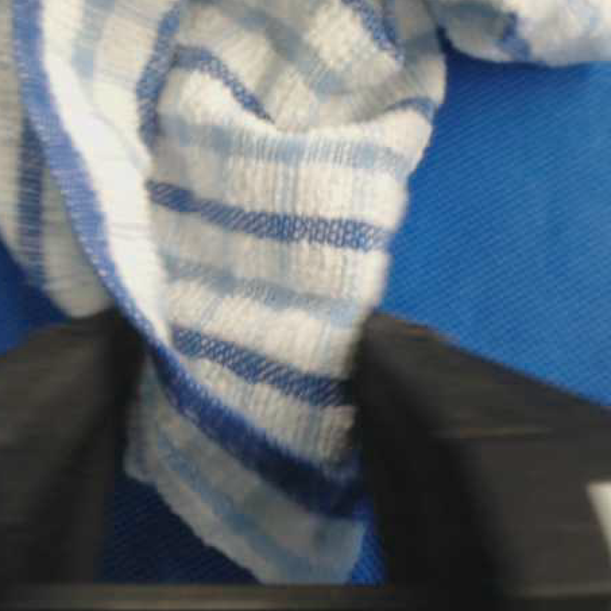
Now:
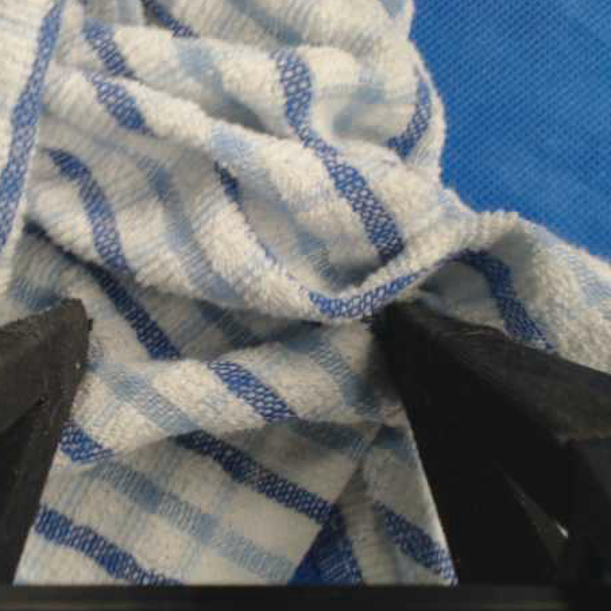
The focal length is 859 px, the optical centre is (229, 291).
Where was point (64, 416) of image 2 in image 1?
moved
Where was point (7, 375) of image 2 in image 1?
on the gripper
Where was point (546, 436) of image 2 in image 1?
on the gripper
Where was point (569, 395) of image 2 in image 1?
on the gripper
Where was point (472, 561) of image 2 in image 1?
on the gripper
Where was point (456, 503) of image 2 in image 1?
on the gripper
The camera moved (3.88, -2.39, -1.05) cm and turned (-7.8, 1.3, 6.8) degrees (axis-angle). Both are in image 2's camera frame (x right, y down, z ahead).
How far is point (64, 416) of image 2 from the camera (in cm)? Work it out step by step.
In image 1: it moved, so can't triangulate
Depth ~ 14.4 cm
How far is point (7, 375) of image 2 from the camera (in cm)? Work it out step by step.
In image 1: it moves with the camera, so can't triangulate
Depth ~ 12.3 cm
